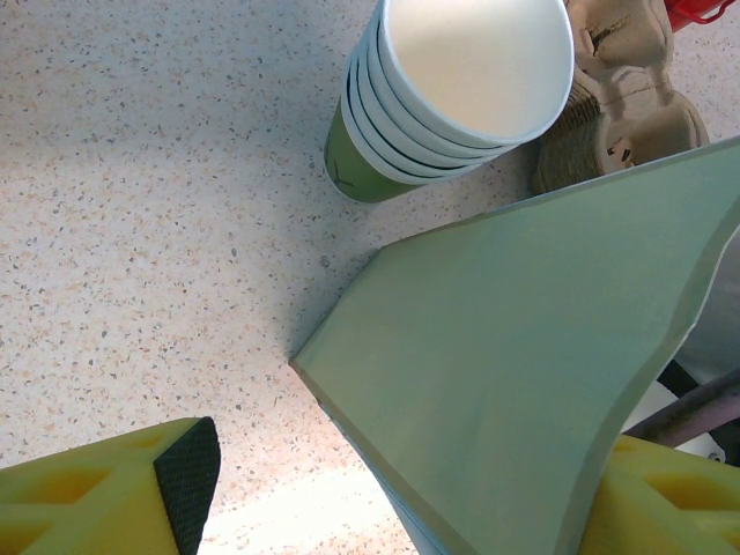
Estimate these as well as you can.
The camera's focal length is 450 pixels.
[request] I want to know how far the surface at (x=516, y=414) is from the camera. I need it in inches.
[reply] 3.7 in.
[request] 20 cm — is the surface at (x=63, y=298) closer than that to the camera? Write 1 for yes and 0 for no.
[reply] 0
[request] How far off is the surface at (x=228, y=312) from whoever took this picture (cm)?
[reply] 30.6 cm.
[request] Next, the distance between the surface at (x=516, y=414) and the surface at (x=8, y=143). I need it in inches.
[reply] 12.9 in.
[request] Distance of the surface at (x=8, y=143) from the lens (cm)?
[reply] 27.3 cm.
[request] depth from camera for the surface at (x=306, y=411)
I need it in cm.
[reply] 31.8 cm.
